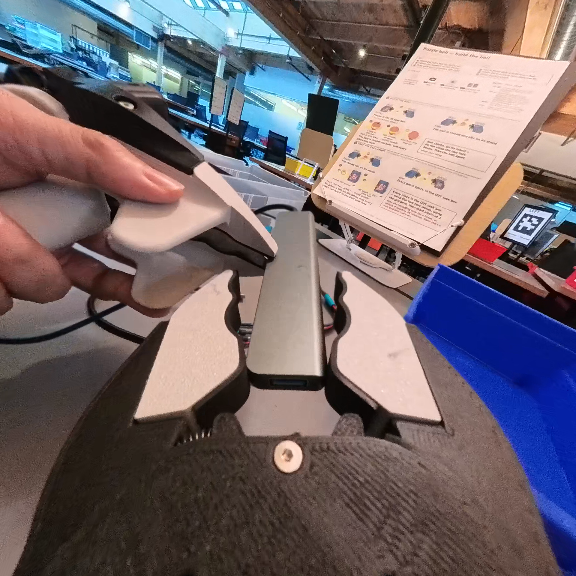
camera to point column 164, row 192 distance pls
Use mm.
About 103 mm
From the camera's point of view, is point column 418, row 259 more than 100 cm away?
Nope
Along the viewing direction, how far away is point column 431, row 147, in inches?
About 18.7 in
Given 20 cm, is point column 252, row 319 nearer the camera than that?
Nope
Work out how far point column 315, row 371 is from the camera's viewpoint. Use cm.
About 8.3 cm
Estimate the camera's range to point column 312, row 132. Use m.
About 1.975 m
